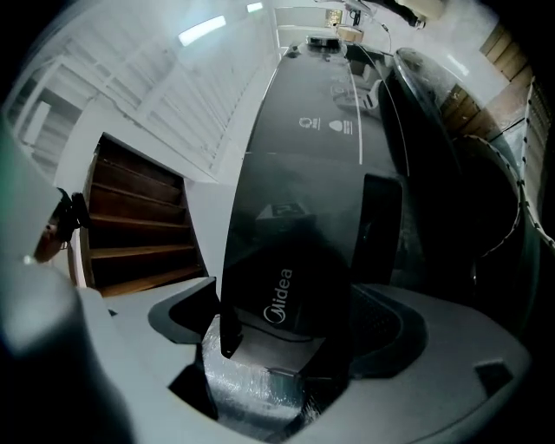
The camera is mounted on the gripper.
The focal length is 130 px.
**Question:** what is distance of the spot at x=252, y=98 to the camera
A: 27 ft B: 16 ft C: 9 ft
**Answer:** C

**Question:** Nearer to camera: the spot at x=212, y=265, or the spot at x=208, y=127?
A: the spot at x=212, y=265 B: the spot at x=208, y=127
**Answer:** A

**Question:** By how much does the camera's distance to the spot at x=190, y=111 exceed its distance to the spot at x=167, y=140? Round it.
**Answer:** 1 ft

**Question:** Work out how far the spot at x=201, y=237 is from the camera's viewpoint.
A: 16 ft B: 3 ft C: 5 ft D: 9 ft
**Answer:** C

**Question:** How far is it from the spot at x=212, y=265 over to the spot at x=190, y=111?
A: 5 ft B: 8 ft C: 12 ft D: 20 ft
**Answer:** B

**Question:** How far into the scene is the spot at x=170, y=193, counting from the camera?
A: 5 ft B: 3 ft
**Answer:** A

